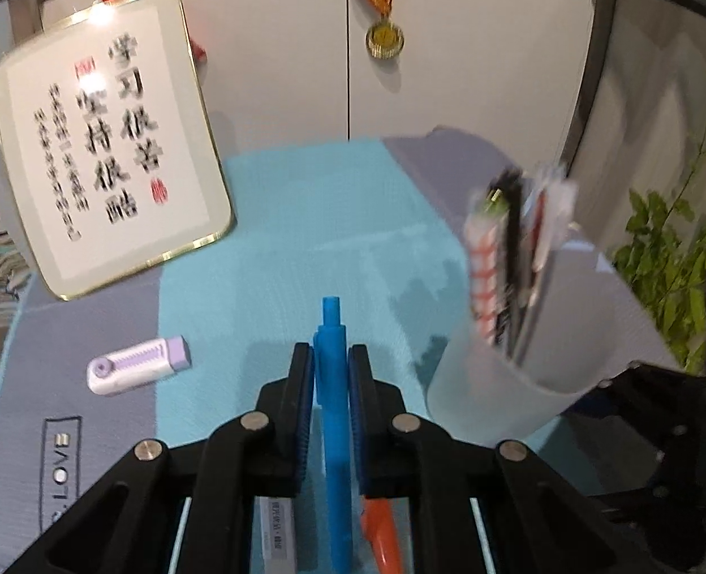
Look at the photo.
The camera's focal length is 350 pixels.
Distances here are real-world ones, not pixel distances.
* **d(the point at column 84, row 269, the point at column 252, row 491):** 10.6 inches
* **the point at column 84, row 269 depth:** 9.0 inches
* **range the point at column 68, row 446 to the point at column 605, row 334:** 15.8 inches
* **distance camera to the point at column 212, row 363:** 8.2 inches
